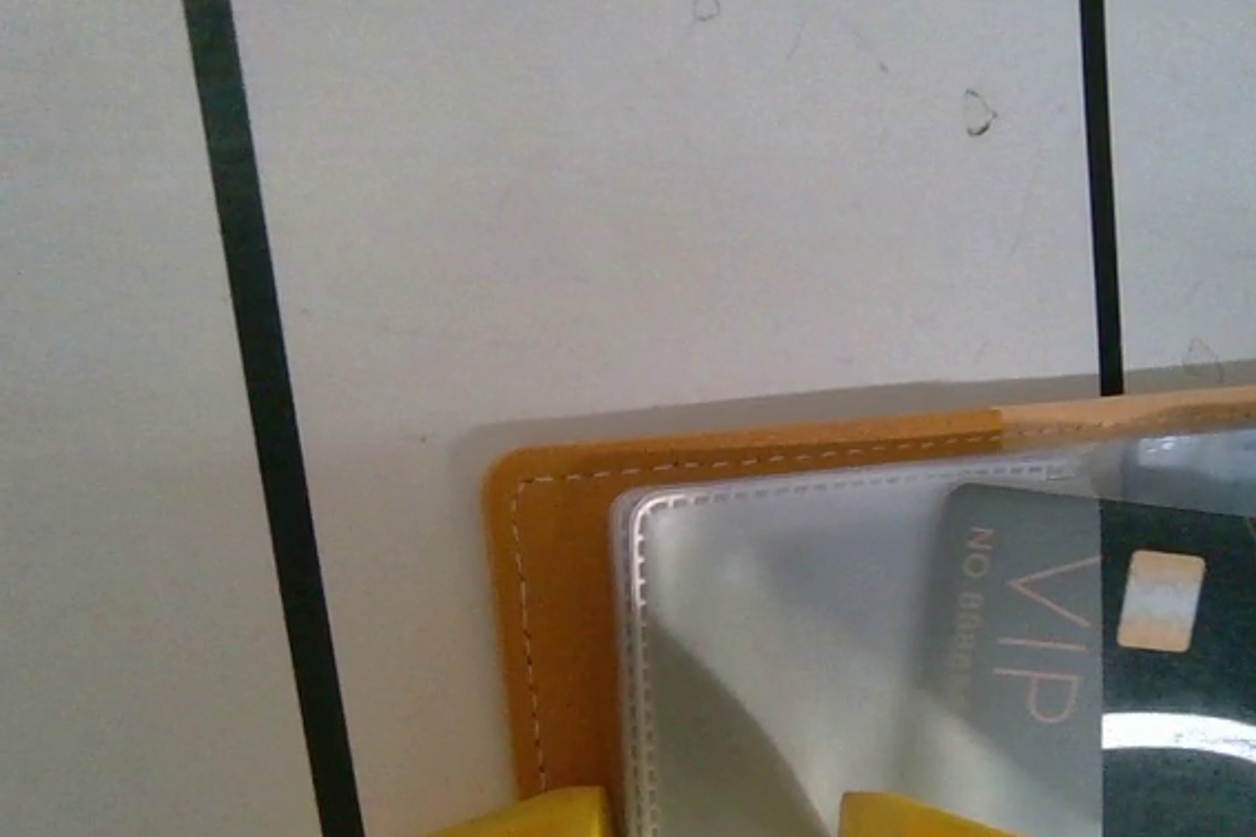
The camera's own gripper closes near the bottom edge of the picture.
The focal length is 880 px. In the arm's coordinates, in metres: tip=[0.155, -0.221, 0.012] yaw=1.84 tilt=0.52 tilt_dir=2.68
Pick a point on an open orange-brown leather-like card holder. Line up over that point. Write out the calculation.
Open orange-brown leather-like card holder: pixel (557, 621)
Going straight down, the gripper lands at: (717, 833)
Offset right in the picture ~ -0.015 m
Offset up in the picture ~ 0.023 m
Picture right, in the arm's axes = (cos(yaw), sin(yaw)) = (cos(1.84), sin(1.84)) = (-0.266, 0.964)
Picture up, in the arm's axes = (-sin(yaw), cos(yaw)) = (-0.964, -0.266)
Move = offset right * picture right + offset up * picture up = -0.015 * (-0.266, 0.964) + 0.023 * (-0.964, -0.266) = (-0.018, -0.021) m
New position = tip + move = (0.155, -0.221) + (-0.018, -0.021) = (0.137, -0.242) m
Length of the move = sqrt((-0.018)**2 + (-0.021)**2) = 0.028 m
Already lined up (within 0.02 m)? 0.028 >= 0.02, so no
